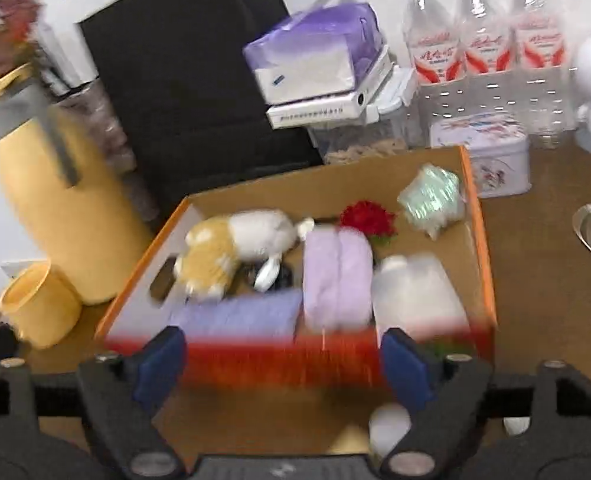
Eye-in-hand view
Of the surface at (x=371, y=6) and the counter @ (x=578, y=337), which has the smaller depth?
Answer:
The counter @ (x=578, y=337)
The cardboard tray @ (x=474, y=219) or the surface at (x=201, y=262), which one's closer?
Answer:
The cardboard tray @ (x=474, y=219)
How far is the cardboard tray @ (x=474, y=219) from the counter @ (x=578, y=337)?
Answer:
12.2 centimeters
How far from the camera would you say the surface at (x=378, y=51) is?
Answer:
43.3 centimeters
Which lies at the greater depth: the surface at (x=464, y=389) or the surface at (x=473, y=7)?
Answer:
The surface at (x=473, y=7)
